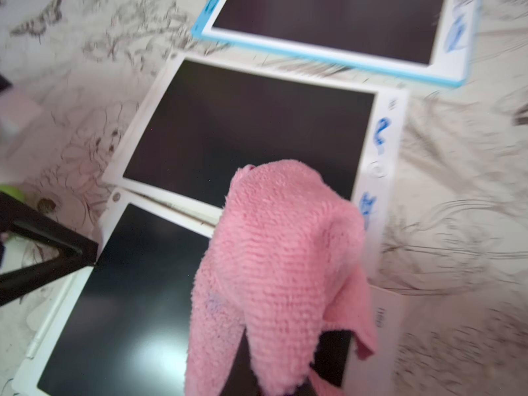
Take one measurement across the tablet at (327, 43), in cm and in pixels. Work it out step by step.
True size ≈ 24.4 cm
Endpoints: (230, 43), (472, 43)
Size in the image = 472 - 230 = 242 px
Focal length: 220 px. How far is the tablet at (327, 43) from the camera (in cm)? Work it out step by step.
Depth = focal length × true size / size in the image = 220 × 24.4 / 242 = 22.2 cm
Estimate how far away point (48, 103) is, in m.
0.273
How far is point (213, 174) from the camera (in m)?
0.206
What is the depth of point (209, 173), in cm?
20.7
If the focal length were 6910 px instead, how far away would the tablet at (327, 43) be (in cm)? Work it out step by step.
Depth = focal length × true size / size in the image = 6910 × 24.4 / 242 = 696.7 cm
